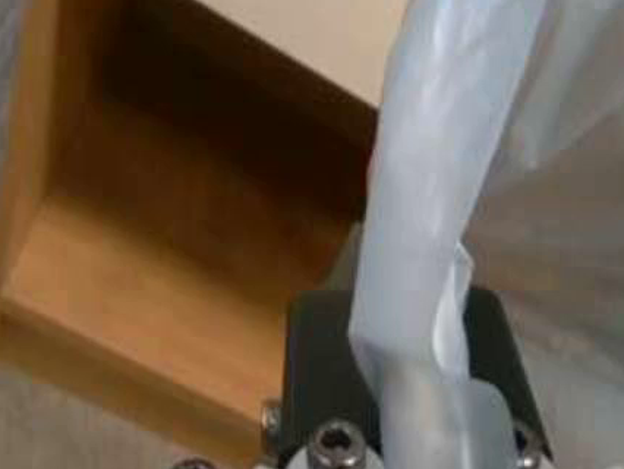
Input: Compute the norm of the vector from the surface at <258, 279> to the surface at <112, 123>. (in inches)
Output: 6.0
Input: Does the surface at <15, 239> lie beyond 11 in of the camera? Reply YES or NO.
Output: YES
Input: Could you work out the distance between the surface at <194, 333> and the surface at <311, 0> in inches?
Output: 9.2
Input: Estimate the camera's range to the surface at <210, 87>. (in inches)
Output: 26.1
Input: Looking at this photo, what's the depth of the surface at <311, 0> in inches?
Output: 13.1
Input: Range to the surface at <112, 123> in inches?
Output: 22.8
